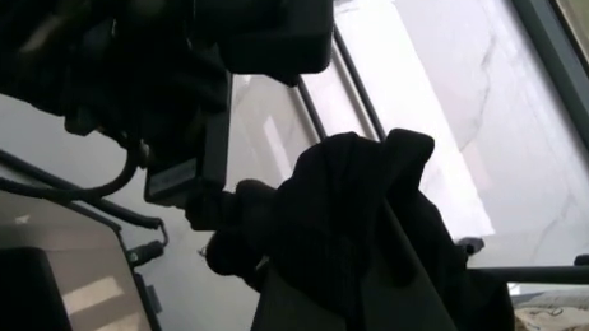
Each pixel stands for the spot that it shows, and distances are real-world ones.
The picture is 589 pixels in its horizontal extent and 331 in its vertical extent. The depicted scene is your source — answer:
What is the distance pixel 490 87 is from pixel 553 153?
0.260 meters

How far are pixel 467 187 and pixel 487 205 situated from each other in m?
0.071

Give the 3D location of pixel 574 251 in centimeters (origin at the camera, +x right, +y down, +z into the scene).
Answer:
(74.6, 22.9, 108.7)

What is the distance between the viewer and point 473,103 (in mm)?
1106

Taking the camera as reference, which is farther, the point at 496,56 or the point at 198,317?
the point at 496,56

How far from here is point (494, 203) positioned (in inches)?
41.34

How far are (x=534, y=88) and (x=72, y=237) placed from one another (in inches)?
47.89

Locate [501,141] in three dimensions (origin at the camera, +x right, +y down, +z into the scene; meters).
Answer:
(0.555, -0.063, 1.101)

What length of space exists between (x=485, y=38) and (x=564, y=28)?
0.242 meters

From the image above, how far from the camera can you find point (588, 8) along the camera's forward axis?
1.113 meters

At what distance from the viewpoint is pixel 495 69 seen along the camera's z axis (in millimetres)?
1155

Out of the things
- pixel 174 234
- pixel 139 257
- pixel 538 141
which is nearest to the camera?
pixel 139 257

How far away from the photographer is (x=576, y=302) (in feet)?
1.782

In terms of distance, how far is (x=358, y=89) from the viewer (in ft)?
3.311

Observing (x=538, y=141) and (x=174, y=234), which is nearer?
(x=174, y=234)

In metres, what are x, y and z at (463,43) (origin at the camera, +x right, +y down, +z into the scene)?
(0.470, -0.339, 1.147)

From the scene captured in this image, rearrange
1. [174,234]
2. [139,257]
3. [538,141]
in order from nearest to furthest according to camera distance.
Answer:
[139,257] < [174,234] < [538,141]

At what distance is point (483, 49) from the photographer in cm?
116.1

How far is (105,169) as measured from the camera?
812 mm

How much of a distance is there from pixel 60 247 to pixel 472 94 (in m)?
1.018

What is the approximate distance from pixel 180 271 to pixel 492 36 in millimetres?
1054

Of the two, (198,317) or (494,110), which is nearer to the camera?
(198,317)

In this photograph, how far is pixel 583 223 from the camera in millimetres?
1117
